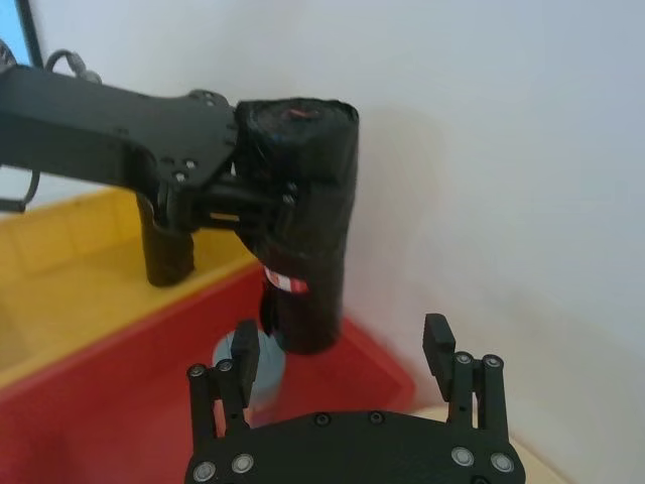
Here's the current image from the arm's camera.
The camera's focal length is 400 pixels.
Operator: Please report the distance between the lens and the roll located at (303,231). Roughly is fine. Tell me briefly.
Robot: Approximately 0.17 m.
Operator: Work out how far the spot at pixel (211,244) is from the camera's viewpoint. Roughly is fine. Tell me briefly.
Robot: Looks like 0.42 m.
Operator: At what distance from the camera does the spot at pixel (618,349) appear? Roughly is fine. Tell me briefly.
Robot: About 0.20 m from the camera.
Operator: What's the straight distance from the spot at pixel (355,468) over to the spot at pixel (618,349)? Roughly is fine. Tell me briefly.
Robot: It comes to 0.18 m.
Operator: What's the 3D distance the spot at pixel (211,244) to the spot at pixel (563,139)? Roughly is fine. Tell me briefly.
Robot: Roughly 0.33 m.
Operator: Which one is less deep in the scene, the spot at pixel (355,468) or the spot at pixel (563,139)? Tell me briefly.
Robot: Closer: the spot at pixel (355,468)
